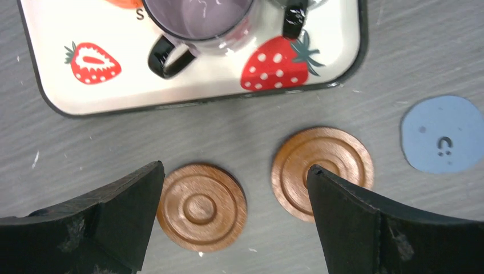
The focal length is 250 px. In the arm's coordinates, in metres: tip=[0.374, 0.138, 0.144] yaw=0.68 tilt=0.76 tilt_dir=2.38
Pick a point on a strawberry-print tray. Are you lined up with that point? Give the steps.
Strawberry-print tray: pixel (91, 43)
Going straight down, the gripper lands at: (249, 141)
Error right in the image ≈ -0.178 m
Error up in the image ≈ 0.111 m
Image right, in the arm's axes = (cos(yaw), sin(yaw)) = (cos(0.68), sin(0.68)) = (0.778, 0.629)
Image up, in the arm's axes = (-sin(yaw), cos(yaw)) = (-0.629, 0.778)
Move = error right × image right + error up × image up = -0.178 × (0.778, 0.629) + 0.111 × (-0.629, 0.778) = (-0.208, -0.026) m
Target = tip + move = (0.374, 0.138) + (-0.208, -0.026) = (0.166, 0.112) m
Length of the move = √((-0.208)² + (-0.026)²) = 0.210 m
Lined up (within 0.02 m)? 0.210 ≥ 0.02, so no
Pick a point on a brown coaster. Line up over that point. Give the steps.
Brown coaster: pixel (323, 146)
Going straight down, the gripper lands at: (249, 141)
Error right in the image ≈ 0.079 m
Error up in the image ≈ -0.004 m
Image right, in the arm's axes = (cos(yaw), sin(yaw)) = (cos(0.68), sin(0.68)) = (0.778, 0.629)
Image up, in the arm's axes = (-sin(yaw), cos(yaw)) = (-0.629, 0.778)
Move = error right × image right + error up × image up = 0.079 × (0.778, 0.629) + (-0.004) × (-0.629, 0.778) = (0.064, 0.047) m
Target = tip + move = (0.374, 0.138) + (0.064, 0.047) = (0.438, 0.185) m
Length of the move = √(0.064² + 0.047²) = 0.079 m
Already lined up (within 0.02 m)? 0.079 ≥ 0.02, so no
